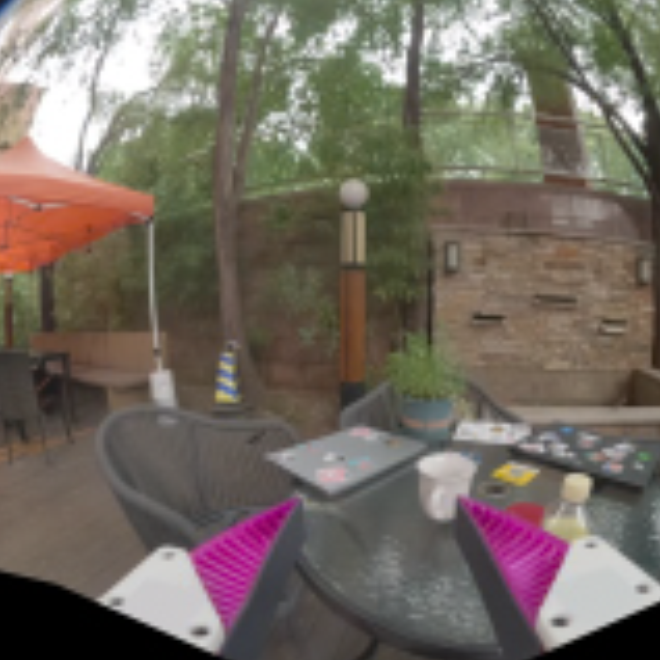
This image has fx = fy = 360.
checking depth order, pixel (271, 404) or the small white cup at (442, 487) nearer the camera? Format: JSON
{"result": "small white cup at (442, 487)"}
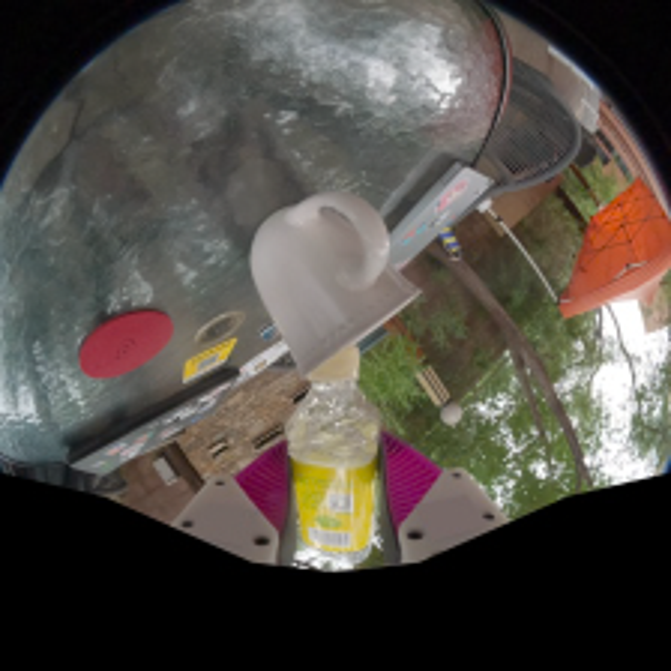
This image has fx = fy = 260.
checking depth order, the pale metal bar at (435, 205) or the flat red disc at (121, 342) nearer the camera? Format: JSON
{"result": "flat red disc"}
